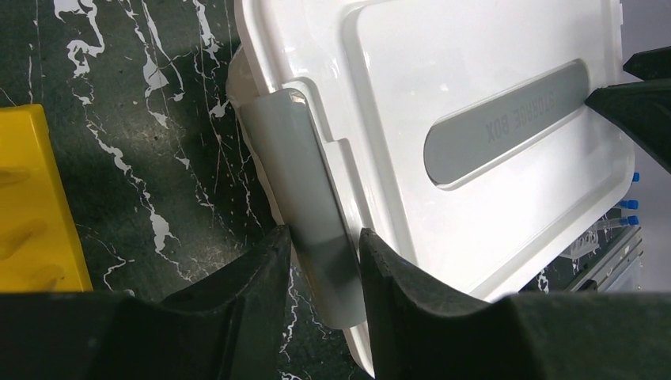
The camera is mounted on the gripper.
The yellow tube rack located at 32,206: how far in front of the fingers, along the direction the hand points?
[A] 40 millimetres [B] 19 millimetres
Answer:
A
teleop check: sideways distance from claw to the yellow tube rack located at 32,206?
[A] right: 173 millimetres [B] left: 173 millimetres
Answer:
B
